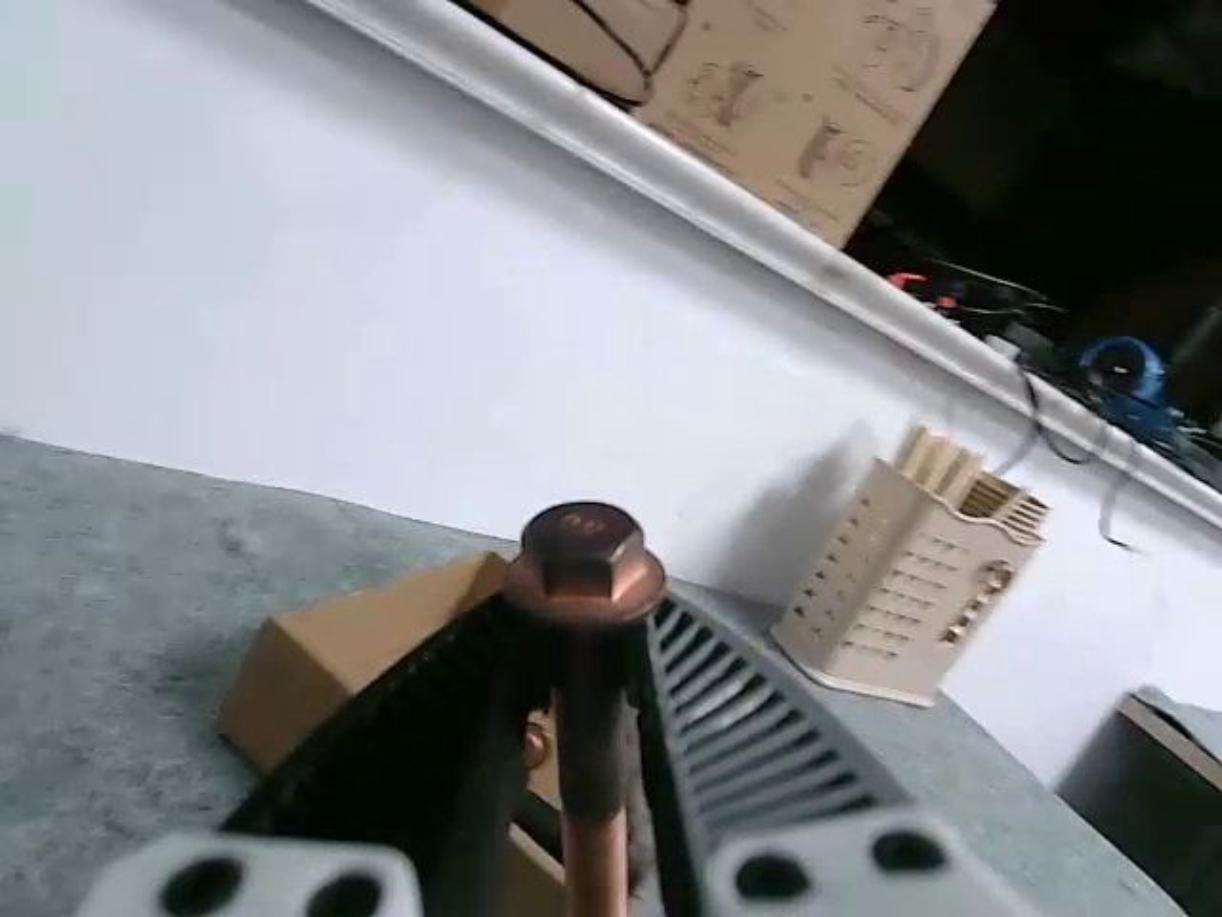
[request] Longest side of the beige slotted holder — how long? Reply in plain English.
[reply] Lengthwise, the beige slotted holder comes in at around 19.8 cm.
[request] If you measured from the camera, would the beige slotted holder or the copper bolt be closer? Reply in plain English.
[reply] For the beige slotted holder versus the copper bolt, closer to the camera is the copper bolt.
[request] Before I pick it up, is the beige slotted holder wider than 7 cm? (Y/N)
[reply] Y
